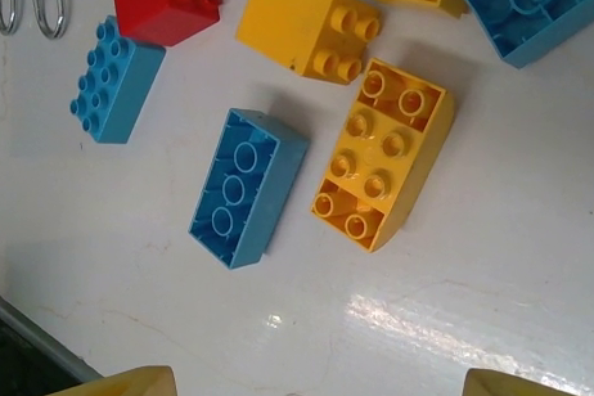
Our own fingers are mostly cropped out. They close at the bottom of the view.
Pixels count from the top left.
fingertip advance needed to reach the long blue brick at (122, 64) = 20cm
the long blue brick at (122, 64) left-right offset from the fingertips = 10cm to the left
